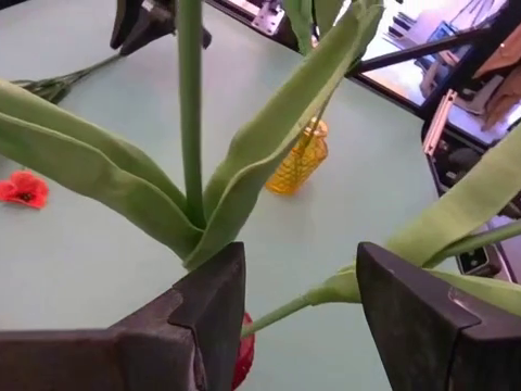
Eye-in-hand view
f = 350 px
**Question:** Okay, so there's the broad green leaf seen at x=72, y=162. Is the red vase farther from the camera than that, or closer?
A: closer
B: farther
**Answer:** B

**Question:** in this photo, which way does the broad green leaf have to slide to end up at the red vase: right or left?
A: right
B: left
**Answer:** A

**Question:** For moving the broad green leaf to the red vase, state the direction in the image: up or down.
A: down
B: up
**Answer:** A

